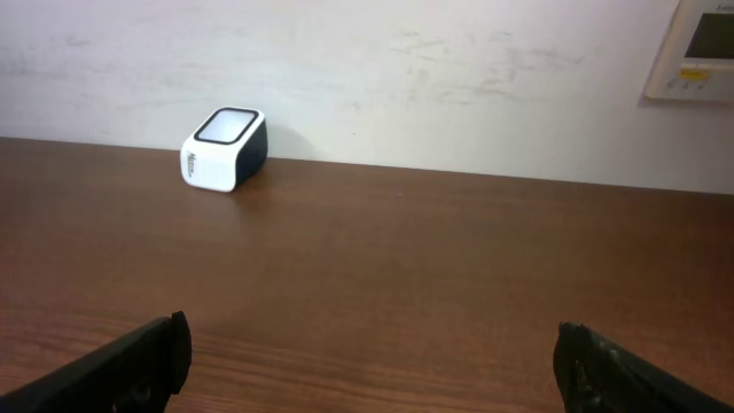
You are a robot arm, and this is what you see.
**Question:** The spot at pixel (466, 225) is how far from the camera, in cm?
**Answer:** About 46.9 centimeters.

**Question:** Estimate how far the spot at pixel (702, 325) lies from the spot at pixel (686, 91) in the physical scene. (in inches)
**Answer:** That's roughly 13.5 inches.

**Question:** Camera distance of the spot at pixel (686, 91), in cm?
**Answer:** Roughly 50.5 centimeters from the viewpoint.

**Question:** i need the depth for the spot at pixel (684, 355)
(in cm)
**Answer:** 30.5 centimeters.

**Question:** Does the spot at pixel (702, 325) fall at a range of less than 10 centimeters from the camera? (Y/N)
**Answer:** N

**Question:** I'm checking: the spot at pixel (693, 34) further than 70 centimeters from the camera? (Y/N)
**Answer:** N

